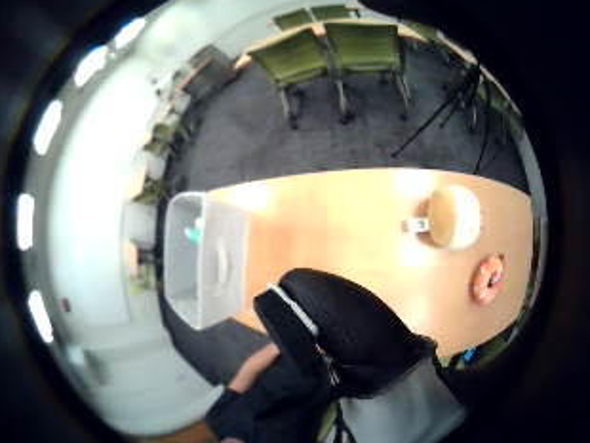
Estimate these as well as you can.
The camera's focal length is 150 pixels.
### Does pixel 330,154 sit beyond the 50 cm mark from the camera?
yes

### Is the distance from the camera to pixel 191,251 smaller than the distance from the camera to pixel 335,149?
yes

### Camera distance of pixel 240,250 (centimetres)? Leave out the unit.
41.4

